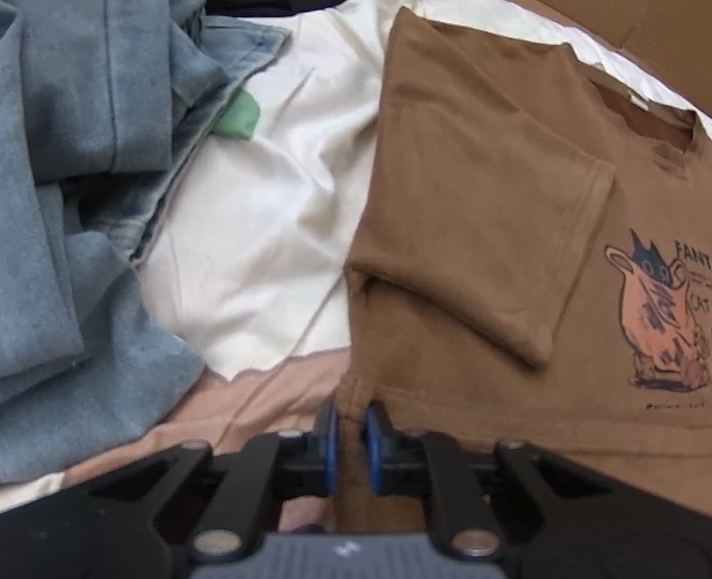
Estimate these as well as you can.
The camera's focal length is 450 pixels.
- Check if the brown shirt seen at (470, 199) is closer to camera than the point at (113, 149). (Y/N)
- N.
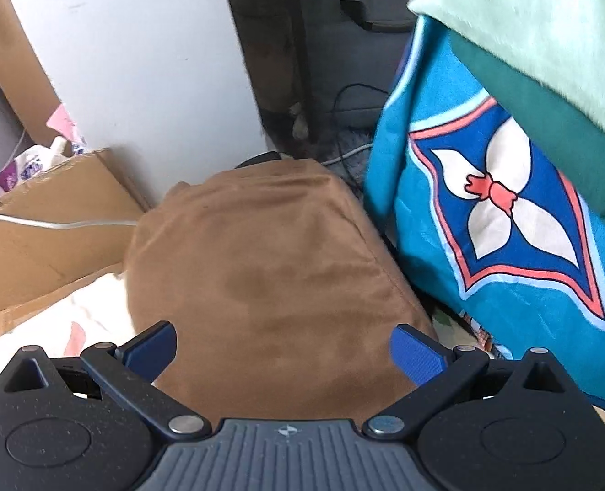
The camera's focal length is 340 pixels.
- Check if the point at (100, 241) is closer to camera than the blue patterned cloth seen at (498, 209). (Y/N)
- N.
